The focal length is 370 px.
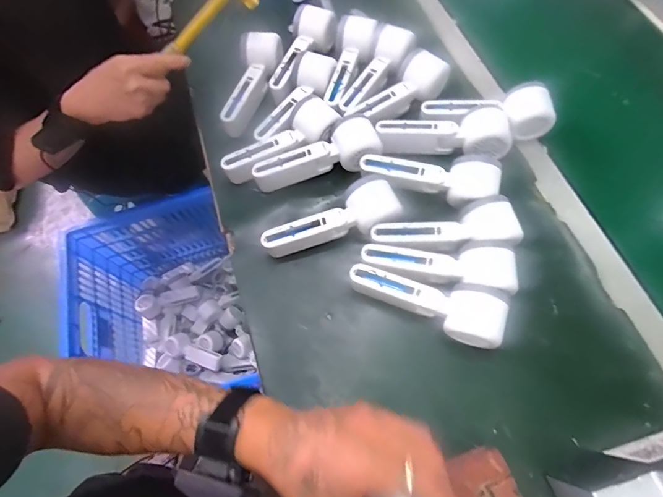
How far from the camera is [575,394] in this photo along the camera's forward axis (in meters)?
0.38

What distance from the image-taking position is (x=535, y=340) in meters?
0.41

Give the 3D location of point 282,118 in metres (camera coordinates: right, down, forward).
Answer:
(-0.065, -0.173, 0.491)

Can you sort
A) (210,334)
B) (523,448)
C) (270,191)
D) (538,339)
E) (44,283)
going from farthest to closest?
(44,283) > (210,334) > (270,191) > (538,339) > (523,448)

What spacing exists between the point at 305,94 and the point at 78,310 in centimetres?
66.7

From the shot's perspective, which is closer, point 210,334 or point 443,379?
point 443,379

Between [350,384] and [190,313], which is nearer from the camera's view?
[350,384]

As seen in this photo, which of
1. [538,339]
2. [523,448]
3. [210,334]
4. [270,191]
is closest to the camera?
[523,448]

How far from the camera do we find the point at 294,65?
1.682 feet

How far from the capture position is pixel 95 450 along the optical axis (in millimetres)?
315

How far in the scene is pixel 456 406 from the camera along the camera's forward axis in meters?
0.38

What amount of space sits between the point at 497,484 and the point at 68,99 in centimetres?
64.4

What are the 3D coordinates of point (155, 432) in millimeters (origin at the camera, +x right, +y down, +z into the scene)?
(-147, 154, 306)

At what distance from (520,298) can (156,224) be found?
0.83 m

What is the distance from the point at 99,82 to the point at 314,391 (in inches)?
17.92

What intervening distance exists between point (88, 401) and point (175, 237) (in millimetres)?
747

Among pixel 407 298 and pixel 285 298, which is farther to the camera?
pixel 285 298

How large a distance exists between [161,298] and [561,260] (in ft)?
3.08

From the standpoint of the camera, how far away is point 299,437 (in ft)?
0.93

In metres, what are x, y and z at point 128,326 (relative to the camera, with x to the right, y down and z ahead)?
(-0.536, 0.205, 0.968)

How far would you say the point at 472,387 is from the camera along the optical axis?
0.39 meters

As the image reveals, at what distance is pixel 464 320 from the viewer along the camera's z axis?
382 millimetres

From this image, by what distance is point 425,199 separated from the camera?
1.478ft
